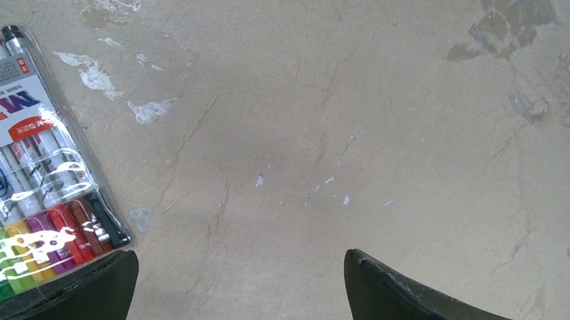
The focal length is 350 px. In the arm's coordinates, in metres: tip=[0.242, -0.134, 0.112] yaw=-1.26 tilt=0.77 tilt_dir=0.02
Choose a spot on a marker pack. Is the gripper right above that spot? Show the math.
Marker pack: at (13, 219)
Spot straight below the gripper: (206, 220)
Gap right in the image ≈ -0.114 m
Gap up in the image ≈ 0.008 m
Image right, in the arm's axes = (cos(yaw), sin(yaw)) = (cos(-1.26), sin(-1.26)) = (0.306, -0.952)
Image up, in the arm's axes = (-sin(yaw), cos(yaw)) = (0.952, 0.306)
Move = gap right × image right + gap up × image up = -0.114 × (0.306, -0.952) + 0.008 × (0.952, 0.306) = (-0.027, 0.111) m
Goal = tip + move = (0.242, -0.134) + (-0.027, 0.111) = (0.215, -0.023) m
Length of the move = √((-0.027)² + 0.111²) = 0.114 m
Lined up (within 0.02 m)? 0.114 ≥ 0.02, so no
